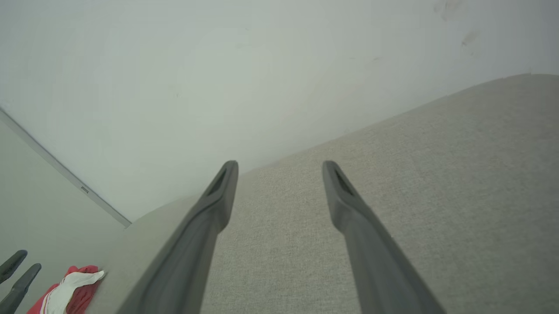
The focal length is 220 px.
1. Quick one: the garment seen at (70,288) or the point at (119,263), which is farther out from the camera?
The point at (119,263)
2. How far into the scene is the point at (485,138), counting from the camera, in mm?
Roughly 260 mm
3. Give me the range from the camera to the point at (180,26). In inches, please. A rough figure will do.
Roughly 22 in
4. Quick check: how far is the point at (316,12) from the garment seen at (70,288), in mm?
Roughly 805 mm
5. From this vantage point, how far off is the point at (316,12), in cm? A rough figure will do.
Roughly 50 cm
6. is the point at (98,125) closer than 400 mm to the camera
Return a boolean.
False
